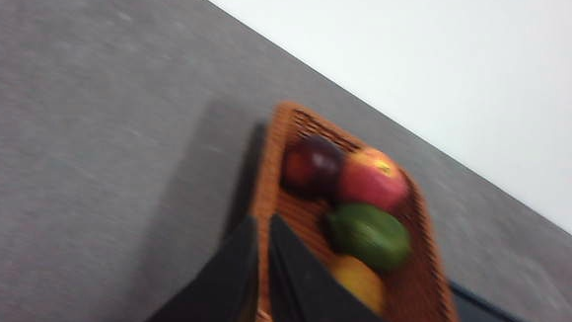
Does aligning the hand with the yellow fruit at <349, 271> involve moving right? yes
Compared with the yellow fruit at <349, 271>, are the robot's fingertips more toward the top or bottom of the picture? top
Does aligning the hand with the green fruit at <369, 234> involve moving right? yes
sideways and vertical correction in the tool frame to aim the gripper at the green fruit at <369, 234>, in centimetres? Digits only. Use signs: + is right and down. 9.4, 16.5
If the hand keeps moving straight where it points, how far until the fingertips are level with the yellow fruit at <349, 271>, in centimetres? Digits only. 17.8
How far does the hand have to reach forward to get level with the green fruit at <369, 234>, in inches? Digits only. 9.3
